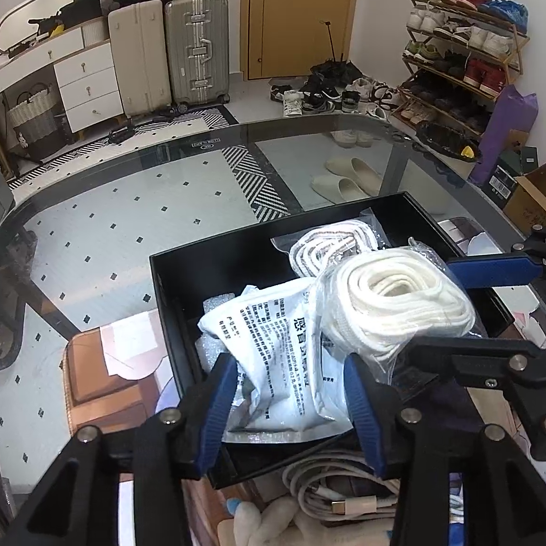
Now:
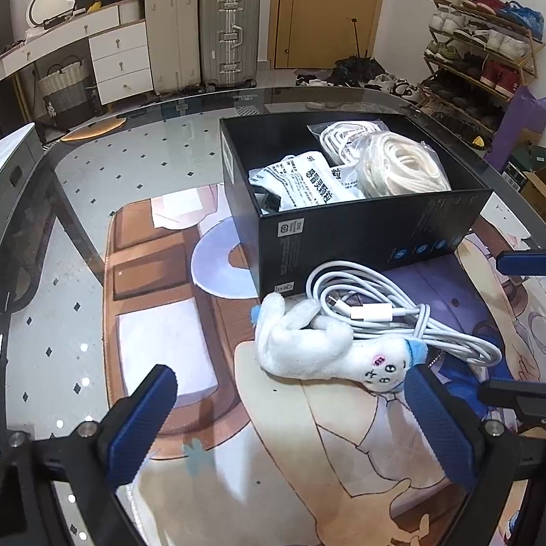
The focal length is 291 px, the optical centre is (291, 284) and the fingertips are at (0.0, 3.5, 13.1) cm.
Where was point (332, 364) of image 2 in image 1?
out of view
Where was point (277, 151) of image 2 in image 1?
[237, 275]
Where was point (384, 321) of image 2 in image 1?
[367, 513]
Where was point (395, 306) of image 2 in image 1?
[380, 496]
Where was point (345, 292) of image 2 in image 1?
[325, 478]
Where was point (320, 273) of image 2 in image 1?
[297, 467]
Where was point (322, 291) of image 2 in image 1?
[300, 486]
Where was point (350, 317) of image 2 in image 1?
[331, 512]
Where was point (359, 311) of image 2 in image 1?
[341, 507]
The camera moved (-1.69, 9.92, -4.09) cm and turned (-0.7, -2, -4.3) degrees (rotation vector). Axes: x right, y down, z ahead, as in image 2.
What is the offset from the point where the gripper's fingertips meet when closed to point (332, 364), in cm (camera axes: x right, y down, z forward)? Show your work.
Match in image 1: out of view, so can't triangulate
Depth by eye ≈ 14.3 cm
Right of the camera ≈ 2.1 cm
Down from the camera ≈ 4.1 cm
Offset = (right, down, depth) - fingertips = (2.1, 4.1, 14.3) - (0.0, 3.5, 13.1) = (2.1, 0.6, 1.2) cm
Is that point where the fingertips would close? maybe
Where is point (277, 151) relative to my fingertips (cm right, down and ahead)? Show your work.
Match in image 1: (237, 275)
Lens distortion: too large to triangulate
Depth by eye ≈ 22.1 cm
Right of the camera ≈ -1.1 cm
Down from the camera ≈ -10.9 cm
Offset = (right, down, depth) - fingertips = (-1.1, -10.9, 22.1) - (0.0, 3.5, 13.1) = (-1.1, -14.4, 9.0) cm
Is that point where the fingertips would close? no
